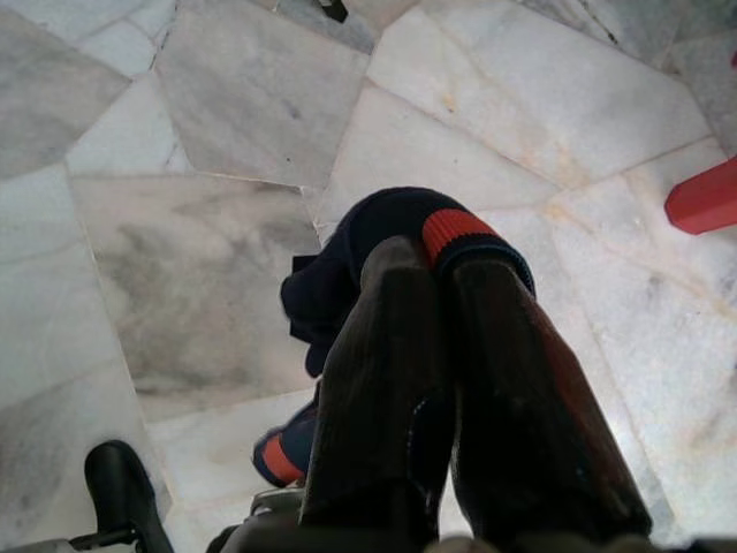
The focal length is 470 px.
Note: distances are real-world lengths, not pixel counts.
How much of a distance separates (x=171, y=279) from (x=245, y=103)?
0.280 meters

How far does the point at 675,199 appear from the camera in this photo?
0.690 m

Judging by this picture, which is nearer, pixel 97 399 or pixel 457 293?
pixel 457 293

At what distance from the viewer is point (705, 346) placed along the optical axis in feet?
2.275

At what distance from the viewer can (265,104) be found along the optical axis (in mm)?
688

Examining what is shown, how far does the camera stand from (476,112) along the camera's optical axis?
0.704m

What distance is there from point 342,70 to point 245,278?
344 millimetres

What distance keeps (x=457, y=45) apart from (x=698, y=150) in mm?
411

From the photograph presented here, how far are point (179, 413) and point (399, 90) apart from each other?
558 millimetres

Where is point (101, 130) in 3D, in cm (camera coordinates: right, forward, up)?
(-39.2, 67.2, 20.6)

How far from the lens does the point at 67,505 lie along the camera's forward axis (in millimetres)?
595

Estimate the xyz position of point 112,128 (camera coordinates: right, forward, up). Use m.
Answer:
(-0.378, 0.673, 0.209)

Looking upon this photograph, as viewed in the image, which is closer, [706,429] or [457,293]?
[457,293]

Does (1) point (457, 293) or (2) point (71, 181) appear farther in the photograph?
(2) point (71, 181)

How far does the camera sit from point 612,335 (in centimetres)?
67.5

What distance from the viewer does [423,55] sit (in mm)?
712

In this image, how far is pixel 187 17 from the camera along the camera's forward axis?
2.313ft

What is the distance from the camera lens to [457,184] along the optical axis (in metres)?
0.686

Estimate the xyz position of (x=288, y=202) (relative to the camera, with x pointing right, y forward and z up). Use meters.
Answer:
(-0.118, 0.667, 0.100)

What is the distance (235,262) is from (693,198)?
65.9 centimetres

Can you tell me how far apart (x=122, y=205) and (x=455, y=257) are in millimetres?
693
